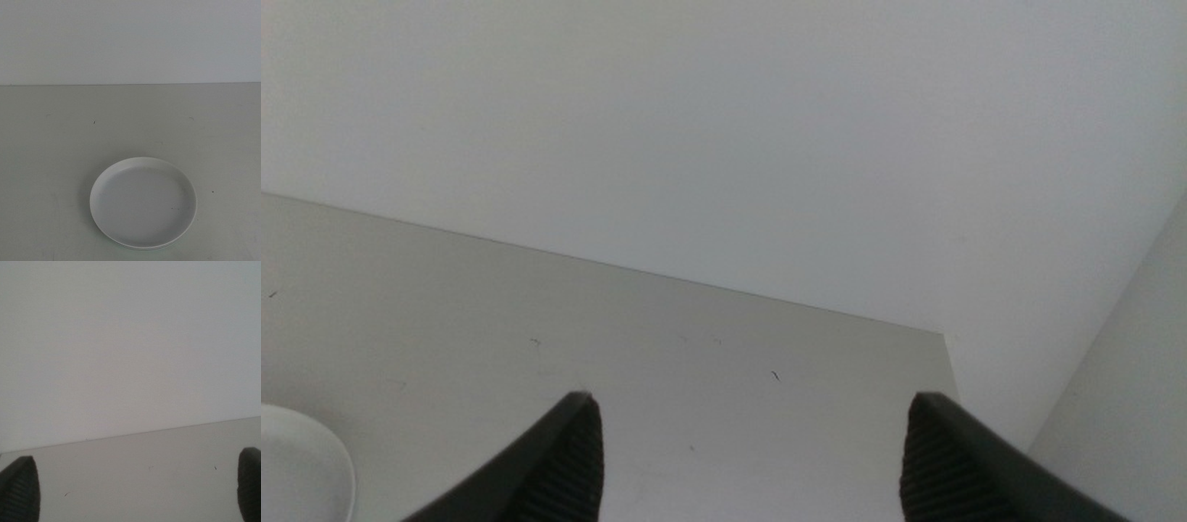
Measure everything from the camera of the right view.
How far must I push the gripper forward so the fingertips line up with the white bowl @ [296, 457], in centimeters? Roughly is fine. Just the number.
25
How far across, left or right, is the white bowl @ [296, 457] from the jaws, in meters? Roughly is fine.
left by 0.28
